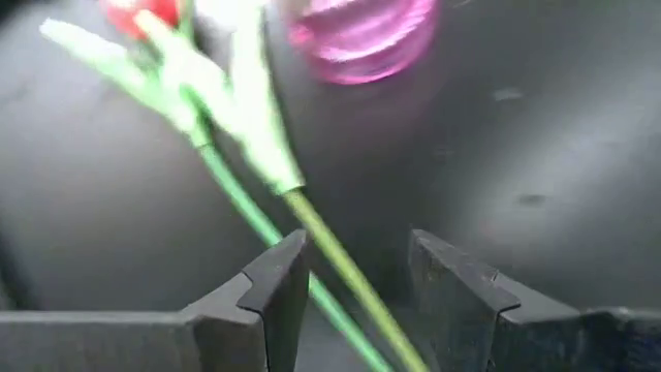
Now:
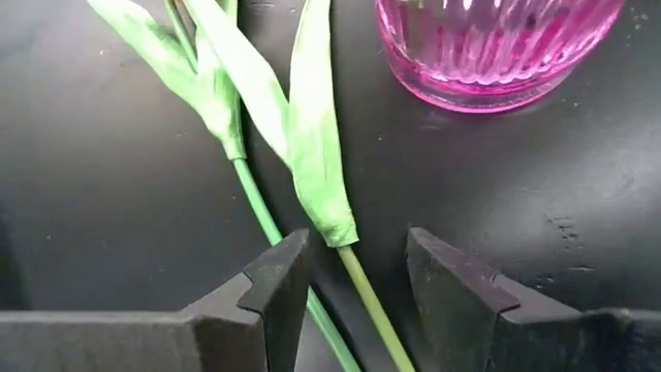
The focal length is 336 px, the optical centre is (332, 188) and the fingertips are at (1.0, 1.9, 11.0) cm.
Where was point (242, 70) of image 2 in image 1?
[198, 76]
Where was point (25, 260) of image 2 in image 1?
[33, 268]
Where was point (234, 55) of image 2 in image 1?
[191, 65]
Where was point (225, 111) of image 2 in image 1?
[190, 111]
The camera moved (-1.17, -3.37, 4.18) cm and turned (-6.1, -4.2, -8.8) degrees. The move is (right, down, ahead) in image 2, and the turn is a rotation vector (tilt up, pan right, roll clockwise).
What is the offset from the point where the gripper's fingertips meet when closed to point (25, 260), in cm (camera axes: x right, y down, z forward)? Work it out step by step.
In image 1: (33, 268)
Lens distortion: small
Without the rotation = (33, 268) rotated by (6.1, 4.2, 8.8) degrees = (72, 186)
Shift in y = 186 - 260 = -74 px
Pixels from centre = 186 - 188 = -2 px
Depth = (focal length × move down - pixels from centre × move ahead) / shift = (336 × (-3.37) - (-2) × 4.18) / (-74) = (-1132.32 - (-8.36)) / (-74) = -1123.96 / (-74) = 15.2 cm
Right of the camera ≈ -14.1 cm
Down from the camera ≈ 3.3 cm
Offset = (right, down, depth) - fingertips = (-14.1, 3.3, 15.2) - (1.0, 1.9, 11.0) = (-15.1, 1.4, 4.2) cm
Between the fingers? no
